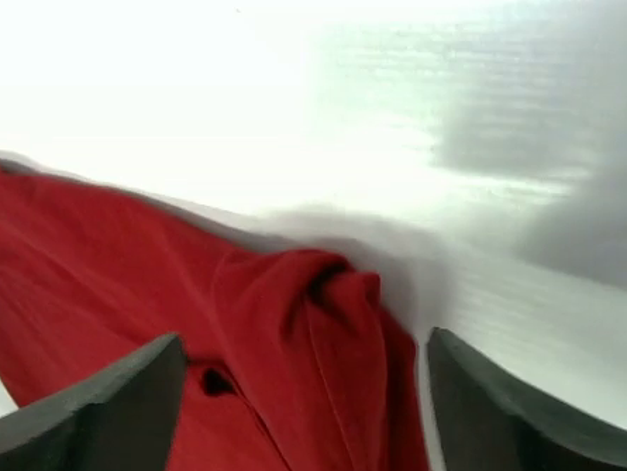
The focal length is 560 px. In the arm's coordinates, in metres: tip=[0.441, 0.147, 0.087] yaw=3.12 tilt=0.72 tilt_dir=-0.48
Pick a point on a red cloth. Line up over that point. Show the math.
Red cloth: pixel (281, 378)
Spot straight below the gripper: (413, 255)
Offset right in the picture ≈ -0.031 m
Offset up in the picture ≈ -0.049 m
Picture right, in the arm's axes = (cos(yaw), sin(yaw)) = (cos(3.12), sin(3.12)) = (-1.000, 0.022)
Picture up, in the arm's axes = (-sin(yaw), cos(yaw)) = (-0.022, -1.000)
Move = offset right · picture right + offset up · picture up = -0.031 · (-1.000, 0.022) + (-0.049) · (-0.022, -1.000) = (0.032, 0.048) m
Target = tip + move = (0.441, 0.147) + (0.032, 0.048) = (0.473, 0.195) m
Length of the move = √(0.032² + 0.048²) = 0.058 m
Lined up before moving (within 0.02 m)? 0.058 ≥ 0.02, so no
